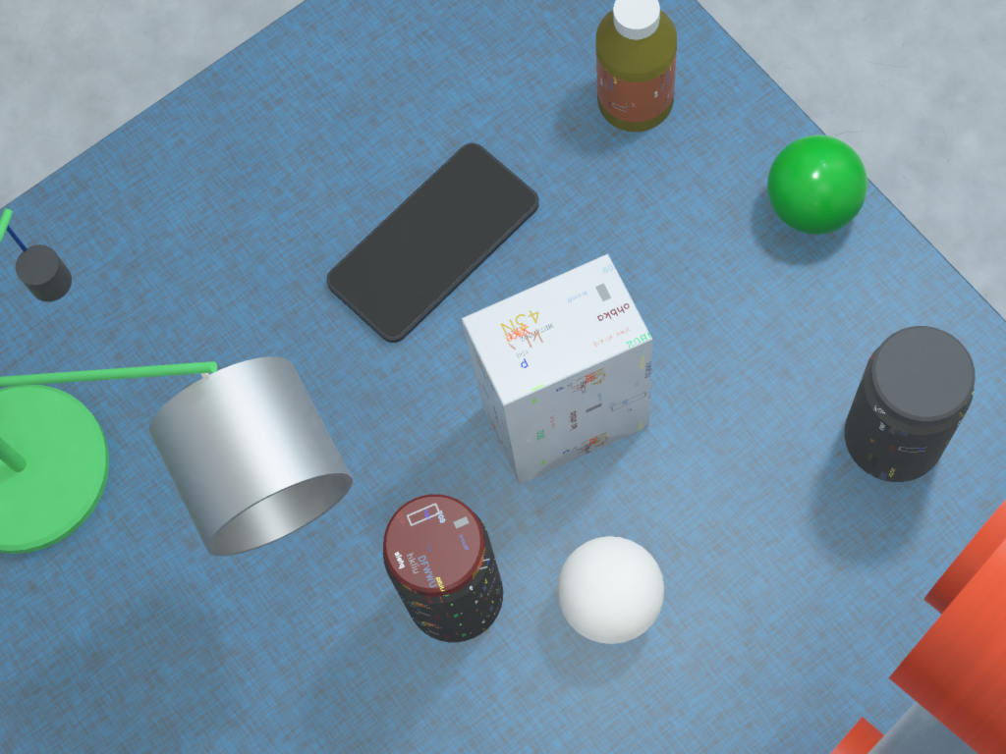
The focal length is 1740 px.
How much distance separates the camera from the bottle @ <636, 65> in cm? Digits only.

115.0

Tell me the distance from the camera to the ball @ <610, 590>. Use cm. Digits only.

105.2

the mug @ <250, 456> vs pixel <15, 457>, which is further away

pixel <15, 457>

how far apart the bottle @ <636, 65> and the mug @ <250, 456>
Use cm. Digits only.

40.5

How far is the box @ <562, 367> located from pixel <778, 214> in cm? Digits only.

24.8

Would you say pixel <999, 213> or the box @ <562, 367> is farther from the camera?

pixel <999, 213>

